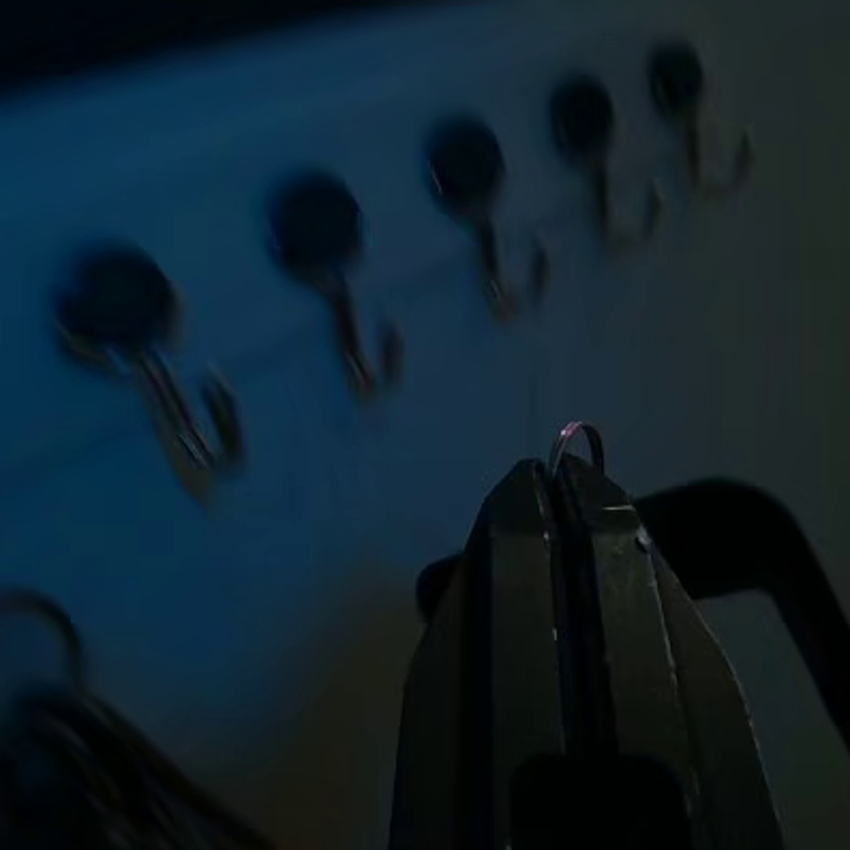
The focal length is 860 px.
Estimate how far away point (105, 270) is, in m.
0.137
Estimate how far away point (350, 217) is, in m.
0.166
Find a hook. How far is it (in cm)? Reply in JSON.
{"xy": [118, 307], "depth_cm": 13.8}
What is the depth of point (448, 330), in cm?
18.5
